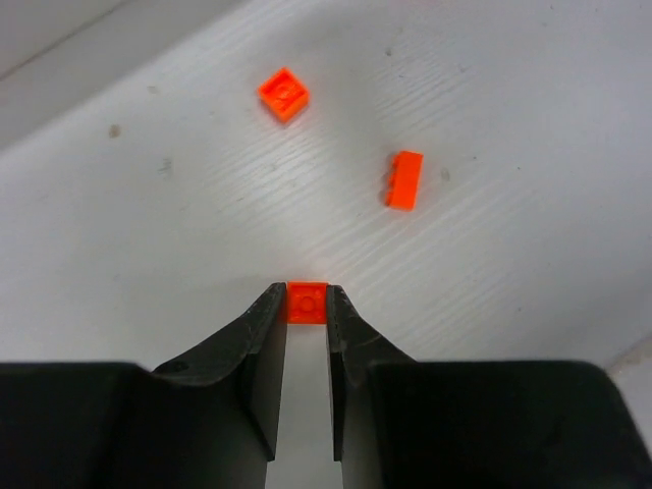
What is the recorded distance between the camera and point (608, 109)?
0.589ft

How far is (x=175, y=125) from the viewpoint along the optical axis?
170mm

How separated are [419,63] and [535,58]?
0.054 meters

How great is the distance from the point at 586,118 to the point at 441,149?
2.72 inches

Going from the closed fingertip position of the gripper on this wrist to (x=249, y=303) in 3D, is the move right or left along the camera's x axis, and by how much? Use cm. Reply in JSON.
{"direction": "left", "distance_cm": 2.7}

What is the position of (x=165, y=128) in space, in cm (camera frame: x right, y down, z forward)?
(-7.0, -5.2, 17.0)

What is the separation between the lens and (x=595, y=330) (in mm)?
173

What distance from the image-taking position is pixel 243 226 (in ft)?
0.554

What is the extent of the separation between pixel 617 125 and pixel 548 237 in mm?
62

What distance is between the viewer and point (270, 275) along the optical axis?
168 millimetres

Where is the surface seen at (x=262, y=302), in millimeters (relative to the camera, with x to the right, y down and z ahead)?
(-20, 16, 123)

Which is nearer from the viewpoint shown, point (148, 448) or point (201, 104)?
point (148, 448)

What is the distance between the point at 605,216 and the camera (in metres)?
0.177

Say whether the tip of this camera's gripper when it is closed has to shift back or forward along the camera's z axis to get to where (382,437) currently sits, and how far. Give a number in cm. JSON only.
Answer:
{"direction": "back", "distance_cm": 11.3}

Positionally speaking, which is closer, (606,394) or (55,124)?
(606,394)

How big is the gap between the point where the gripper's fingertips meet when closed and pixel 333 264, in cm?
2.4

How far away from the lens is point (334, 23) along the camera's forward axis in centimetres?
17.6

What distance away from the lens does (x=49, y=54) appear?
169mm

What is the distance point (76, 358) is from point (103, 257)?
4.3 cm

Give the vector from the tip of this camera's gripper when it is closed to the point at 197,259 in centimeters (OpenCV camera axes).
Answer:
(-4.9, -1.2, 1.8)

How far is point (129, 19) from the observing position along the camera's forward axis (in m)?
0.172

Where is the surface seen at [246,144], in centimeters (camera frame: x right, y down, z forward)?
(-3.5, -4.6, 17.1)

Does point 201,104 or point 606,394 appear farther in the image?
point 201,104

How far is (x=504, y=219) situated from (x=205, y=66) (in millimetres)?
147
